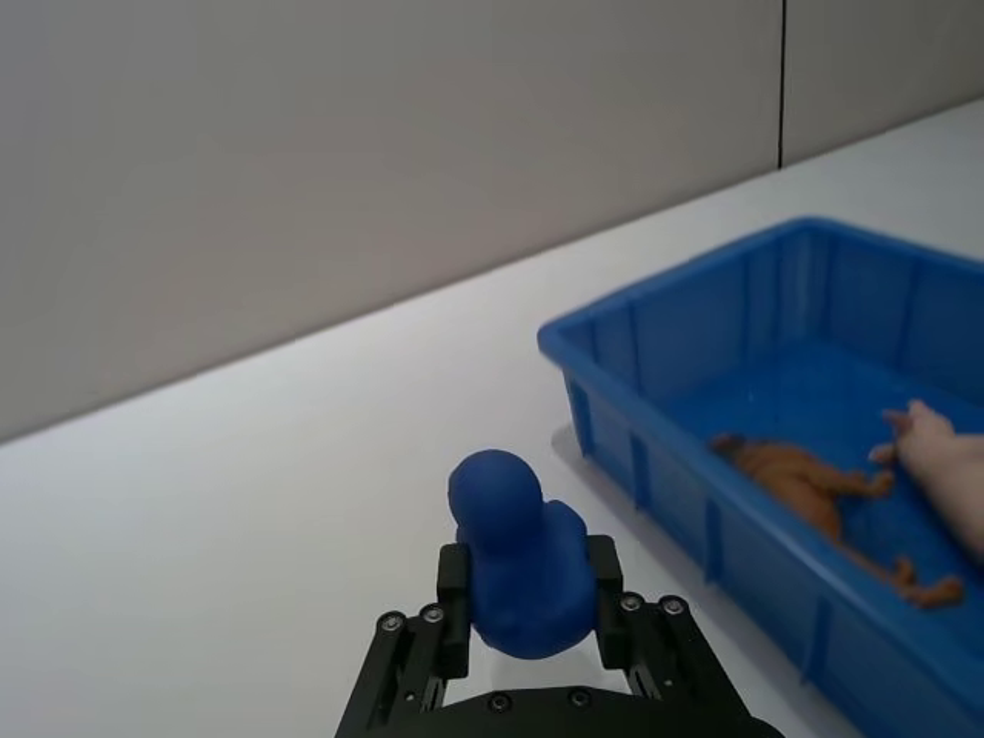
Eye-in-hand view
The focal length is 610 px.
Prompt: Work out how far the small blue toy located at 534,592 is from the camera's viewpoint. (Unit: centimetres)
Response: The depth is 15.7cm.

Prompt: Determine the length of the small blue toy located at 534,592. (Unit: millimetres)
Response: I'd say 55mm.

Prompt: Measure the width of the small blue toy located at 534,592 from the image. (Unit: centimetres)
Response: Around 3.2cm across.

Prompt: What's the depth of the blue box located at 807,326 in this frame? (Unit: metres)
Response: 0.335m, roughly.

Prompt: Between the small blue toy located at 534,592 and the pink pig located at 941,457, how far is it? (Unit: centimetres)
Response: Estimated: 17.0cm.

